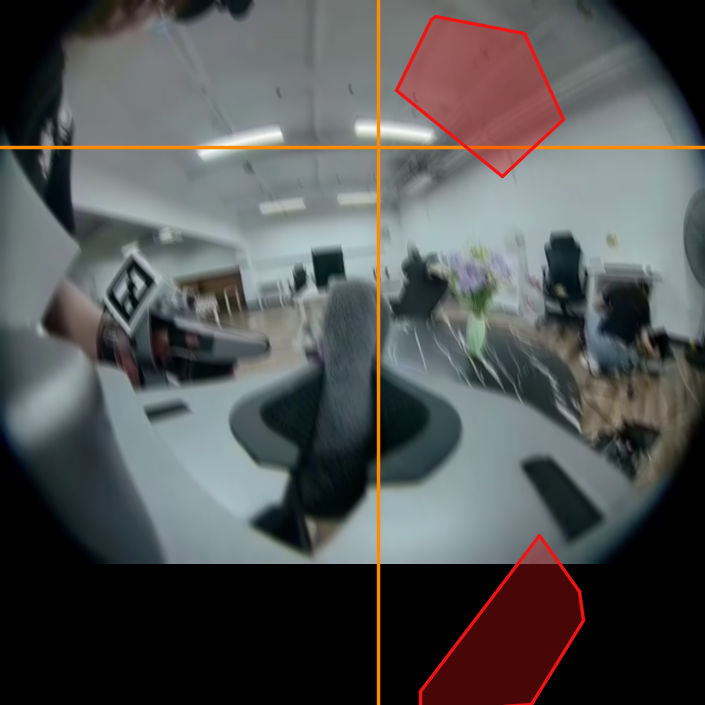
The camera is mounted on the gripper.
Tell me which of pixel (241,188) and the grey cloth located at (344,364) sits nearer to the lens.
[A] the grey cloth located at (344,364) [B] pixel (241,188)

A

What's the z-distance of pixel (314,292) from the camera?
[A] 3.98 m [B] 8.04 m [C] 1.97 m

C

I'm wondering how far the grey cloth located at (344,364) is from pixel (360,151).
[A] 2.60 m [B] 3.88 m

B

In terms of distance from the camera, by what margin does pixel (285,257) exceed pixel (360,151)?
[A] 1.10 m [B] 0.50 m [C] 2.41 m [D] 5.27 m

C

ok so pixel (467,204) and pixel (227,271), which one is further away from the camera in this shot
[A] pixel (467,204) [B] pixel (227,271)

B

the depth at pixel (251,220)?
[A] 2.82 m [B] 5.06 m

B

